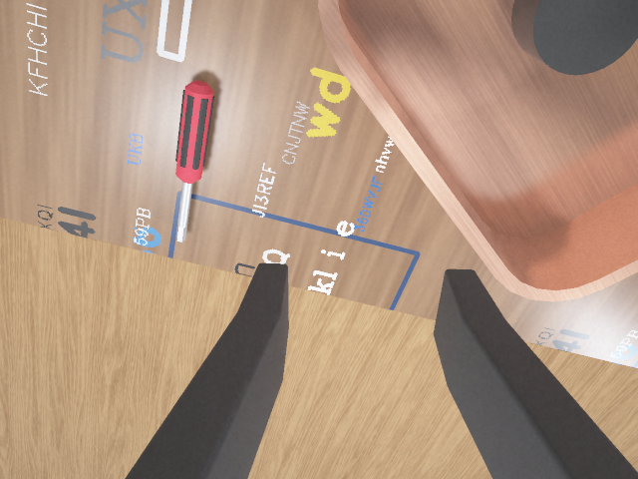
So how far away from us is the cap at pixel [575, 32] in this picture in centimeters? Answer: about 18.9 centimeters
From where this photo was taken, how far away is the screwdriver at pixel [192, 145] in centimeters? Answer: about 23.4 centimeters
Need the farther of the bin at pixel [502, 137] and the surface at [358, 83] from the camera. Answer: the bin at pixel [502, 137]
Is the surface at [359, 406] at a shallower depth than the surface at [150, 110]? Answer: no
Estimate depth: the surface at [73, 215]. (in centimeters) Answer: about 27.1 centimeters
